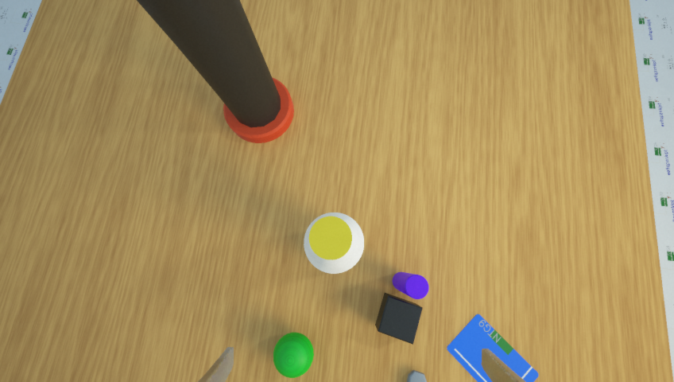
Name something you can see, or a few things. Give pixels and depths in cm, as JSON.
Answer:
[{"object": "cylinder", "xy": [411, 285], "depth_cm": 27.6}, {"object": "ball", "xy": [293, 355], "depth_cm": 30.6}, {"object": "block", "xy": [398, 317], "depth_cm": 31.4}, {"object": "card", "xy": [492, 340], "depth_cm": 33.9}, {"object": "bottle", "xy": [334, 243], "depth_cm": 21.0}]

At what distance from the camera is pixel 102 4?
46.7 centimetres

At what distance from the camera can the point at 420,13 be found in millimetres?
441

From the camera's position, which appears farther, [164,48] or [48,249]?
[164,48]

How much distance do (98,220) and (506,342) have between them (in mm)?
512

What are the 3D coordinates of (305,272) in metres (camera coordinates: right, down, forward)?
(-0.038, 0.097, 0.364)

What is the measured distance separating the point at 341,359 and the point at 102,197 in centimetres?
36.1

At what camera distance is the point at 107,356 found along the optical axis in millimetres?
351

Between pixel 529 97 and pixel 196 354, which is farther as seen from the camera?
pixel 529 97

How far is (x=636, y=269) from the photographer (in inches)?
13.83

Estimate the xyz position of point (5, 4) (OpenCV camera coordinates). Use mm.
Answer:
(-1480, -831, 1361)

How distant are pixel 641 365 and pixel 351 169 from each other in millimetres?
382

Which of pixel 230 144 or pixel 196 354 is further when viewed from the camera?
pixel 230 144

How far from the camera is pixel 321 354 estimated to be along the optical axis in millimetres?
343

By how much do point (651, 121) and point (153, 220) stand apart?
159.9cm

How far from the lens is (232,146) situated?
40.5 cm

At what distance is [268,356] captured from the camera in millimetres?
345

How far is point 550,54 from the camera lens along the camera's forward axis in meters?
0.418
